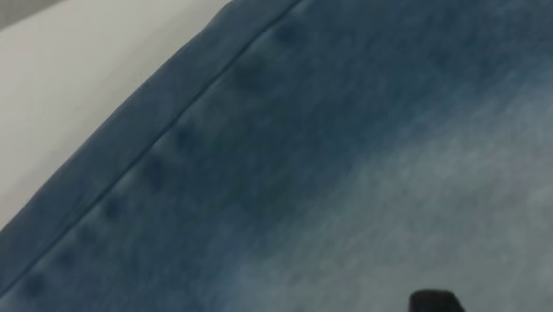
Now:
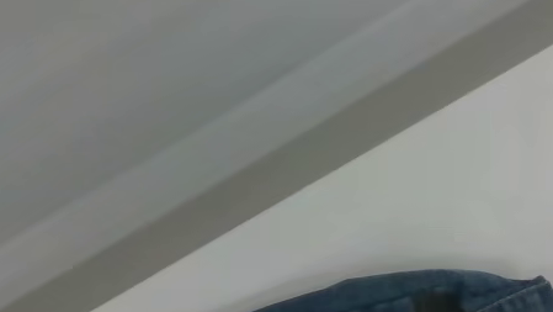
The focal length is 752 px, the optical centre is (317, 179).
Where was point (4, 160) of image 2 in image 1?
out of view
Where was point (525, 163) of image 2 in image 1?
out of view
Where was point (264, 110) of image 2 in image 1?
out of view
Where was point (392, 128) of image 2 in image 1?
out of view
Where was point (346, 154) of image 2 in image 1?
out of view
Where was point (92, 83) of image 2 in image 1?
out of view
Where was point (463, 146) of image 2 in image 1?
out of view
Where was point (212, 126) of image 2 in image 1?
out of view
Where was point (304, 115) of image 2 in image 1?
out of view
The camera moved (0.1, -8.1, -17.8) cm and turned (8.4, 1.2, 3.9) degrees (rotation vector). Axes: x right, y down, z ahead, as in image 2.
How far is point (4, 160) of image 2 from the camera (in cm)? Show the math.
Match in image 1: out of view, so can't triangulate
Depth by eye ≈ 43.0 cm
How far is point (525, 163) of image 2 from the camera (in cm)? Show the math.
Match in image 1: out of view, so can't triangulate
Depth by eye ≈ 50.2 cm
